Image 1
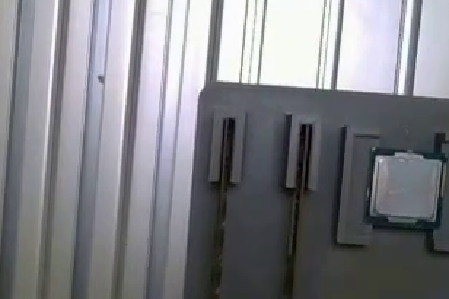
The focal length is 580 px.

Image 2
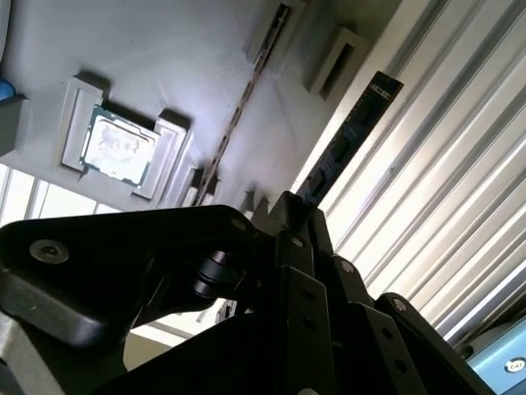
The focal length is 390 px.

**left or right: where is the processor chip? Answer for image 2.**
Left

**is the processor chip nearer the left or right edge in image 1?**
Right

